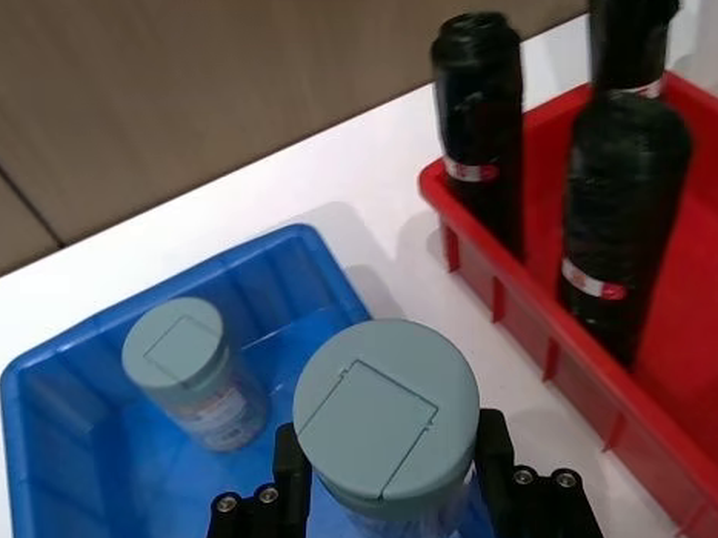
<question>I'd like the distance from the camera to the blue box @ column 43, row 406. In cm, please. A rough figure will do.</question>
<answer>About 31 cm</answer>
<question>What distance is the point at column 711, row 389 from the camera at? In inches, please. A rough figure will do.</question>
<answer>About 12 in</answer>
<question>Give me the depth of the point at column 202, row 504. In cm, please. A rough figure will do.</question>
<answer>About 31 cm</answer>
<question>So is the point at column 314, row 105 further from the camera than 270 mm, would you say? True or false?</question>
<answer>True</answer>
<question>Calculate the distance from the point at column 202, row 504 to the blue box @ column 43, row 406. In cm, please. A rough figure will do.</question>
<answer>About 9 cm</answer>
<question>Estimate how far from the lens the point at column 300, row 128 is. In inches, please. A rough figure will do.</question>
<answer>About 19 in</answer>
